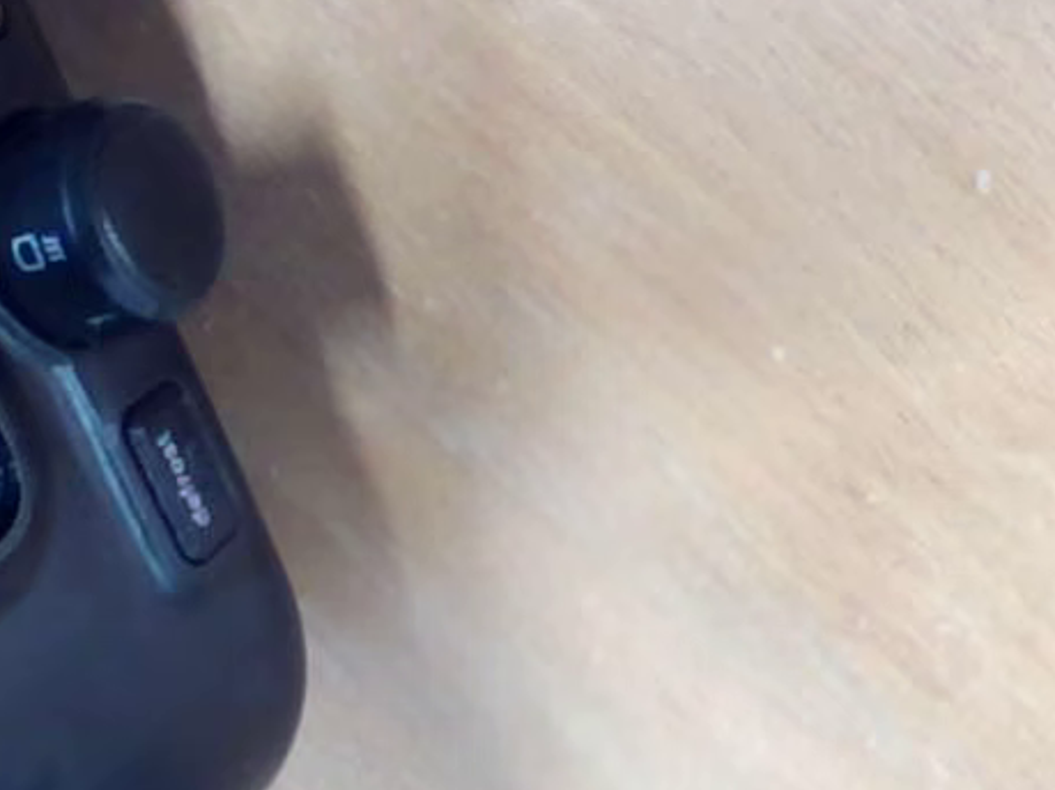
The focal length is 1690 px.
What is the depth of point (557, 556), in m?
0.38
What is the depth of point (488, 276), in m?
0.36
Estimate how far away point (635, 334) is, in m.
0.35
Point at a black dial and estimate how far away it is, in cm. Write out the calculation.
Location: (95, 173)
Edges: (90, 104), (90, 343)
Size in the image = 343 − 104 = 239 px
Actual size ≈ 4.2 cm
Distance from the camera = focal length × actual size ÷ size in the image = 1690 × 4.2 ÷ 239 = 29.7 cm
